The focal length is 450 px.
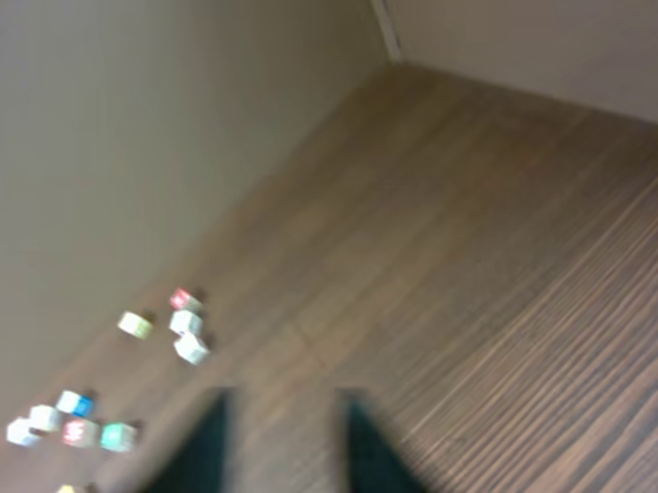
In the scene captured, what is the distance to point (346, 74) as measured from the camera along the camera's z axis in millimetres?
822

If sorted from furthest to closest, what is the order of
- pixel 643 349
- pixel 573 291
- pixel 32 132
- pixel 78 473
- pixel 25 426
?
pixel 25 426 > pixel 78 473 > pixel 32 132 > pixel 573 291 > pixel 643 349

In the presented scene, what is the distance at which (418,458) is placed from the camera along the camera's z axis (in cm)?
46.3

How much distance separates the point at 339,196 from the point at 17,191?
0.470m

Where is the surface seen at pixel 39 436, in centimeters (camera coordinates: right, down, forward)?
(-47.4, 31.1, 68.0)

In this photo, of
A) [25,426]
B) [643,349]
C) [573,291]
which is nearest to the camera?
[643,349]

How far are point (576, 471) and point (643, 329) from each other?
0.501ft

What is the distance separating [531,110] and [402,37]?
0.285 metres

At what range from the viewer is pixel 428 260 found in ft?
1.937

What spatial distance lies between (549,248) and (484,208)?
3.83 inches

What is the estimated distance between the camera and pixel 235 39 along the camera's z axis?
2.178 ft

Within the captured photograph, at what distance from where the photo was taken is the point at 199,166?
2.392 ft

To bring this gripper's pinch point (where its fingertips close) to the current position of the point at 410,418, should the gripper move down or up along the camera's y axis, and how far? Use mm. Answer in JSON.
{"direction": "down", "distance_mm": 150}

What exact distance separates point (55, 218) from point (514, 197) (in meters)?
0.645

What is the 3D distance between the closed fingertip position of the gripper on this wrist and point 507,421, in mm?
425

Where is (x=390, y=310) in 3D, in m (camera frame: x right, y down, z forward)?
(0.075, 0.080, 0.571)

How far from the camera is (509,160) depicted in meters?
0.631

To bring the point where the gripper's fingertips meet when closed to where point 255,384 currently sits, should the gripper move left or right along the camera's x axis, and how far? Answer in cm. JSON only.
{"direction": "left", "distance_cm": 8.9}

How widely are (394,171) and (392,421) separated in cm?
37.5

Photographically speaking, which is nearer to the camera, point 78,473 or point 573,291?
point 573,291

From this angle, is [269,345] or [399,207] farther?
[399,207]

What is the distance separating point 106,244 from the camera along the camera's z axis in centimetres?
69.2

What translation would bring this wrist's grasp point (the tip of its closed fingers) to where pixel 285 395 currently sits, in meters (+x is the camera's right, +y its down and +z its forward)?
(-0.046, 0.153, 0.464)

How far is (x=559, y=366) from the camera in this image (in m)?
0.464

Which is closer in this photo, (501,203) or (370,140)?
(501,203)

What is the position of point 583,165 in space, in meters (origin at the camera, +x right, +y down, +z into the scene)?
(0.314, -0.102, 0.582)

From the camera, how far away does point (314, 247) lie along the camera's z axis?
0.680m
